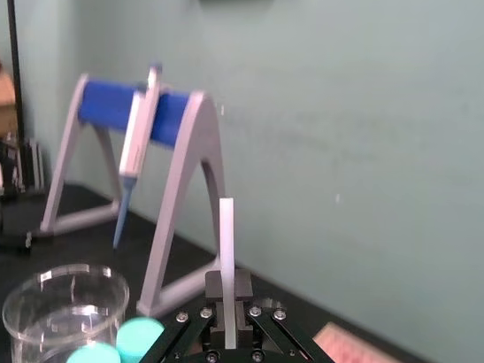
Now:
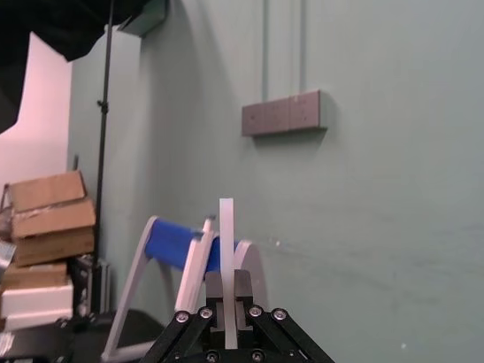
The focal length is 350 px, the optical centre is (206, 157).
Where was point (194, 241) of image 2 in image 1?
[137, 96]
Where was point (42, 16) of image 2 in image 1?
out of view
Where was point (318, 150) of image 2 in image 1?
[272, 4]
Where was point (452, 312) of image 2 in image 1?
[386, 166]
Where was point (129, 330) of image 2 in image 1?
[67, 199]
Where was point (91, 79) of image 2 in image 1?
out of view
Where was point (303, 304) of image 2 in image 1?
[246, 168]
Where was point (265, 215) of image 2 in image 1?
[210, 81]
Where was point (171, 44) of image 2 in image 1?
out of view
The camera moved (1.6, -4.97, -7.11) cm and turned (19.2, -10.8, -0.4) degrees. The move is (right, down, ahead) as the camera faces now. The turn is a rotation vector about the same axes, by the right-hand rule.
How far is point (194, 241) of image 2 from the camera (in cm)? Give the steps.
In image 1: (137, 96)
Lens distortion: small
Without the rotation = (137, 96) rotated by (-19.2, 10.8, 0.4) degrees = (205, 215)
Disparity in y = 215 - 241 = -26 px
Pixels from centre = 215 - 157 = 58 px
Depth = (focal length × move down - pixels from centre × move ahead) / disparity = (350 × (-4.97) - 58 × (-7.11)) / (-26) = (-1739.5 - (-412.38)) / (-26) = -1327.12 / (-26) = 51.0 cm
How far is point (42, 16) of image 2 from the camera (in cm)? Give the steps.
In image 1: out of view, so can't triangulate
Depth by eye ≈ 118.5 cm
